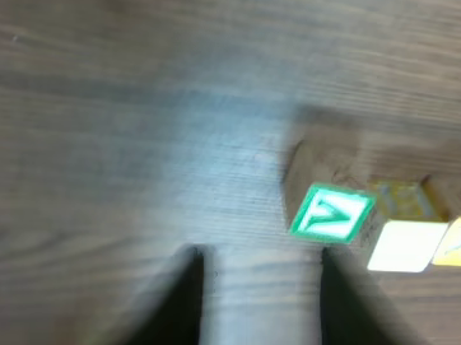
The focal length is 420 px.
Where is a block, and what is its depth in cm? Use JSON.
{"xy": [405, 225], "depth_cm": 18.1}
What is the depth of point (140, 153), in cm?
19.0
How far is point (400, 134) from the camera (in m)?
0.19
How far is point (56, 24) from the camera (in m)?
0.16
